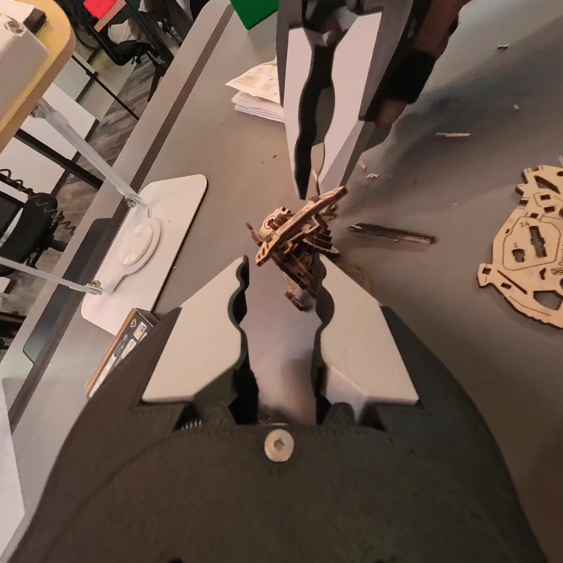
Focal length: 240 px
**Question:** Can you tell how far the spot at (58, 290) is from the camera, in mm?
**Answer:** About 413 mm.

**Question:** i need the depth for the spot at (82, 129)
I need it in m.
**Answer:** About 3.628 m from the camera.

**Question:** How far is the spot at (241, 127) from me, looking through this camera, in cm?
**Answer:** 31.7 cm.

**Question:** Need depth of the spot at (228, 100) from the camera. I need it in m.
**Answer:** 0.367 m from the camera.

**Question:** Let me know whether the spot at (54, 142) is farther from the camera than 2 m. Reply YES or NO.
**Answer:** YES

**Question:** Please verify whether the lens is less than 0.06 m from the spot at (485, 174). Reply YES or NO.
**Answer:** NO

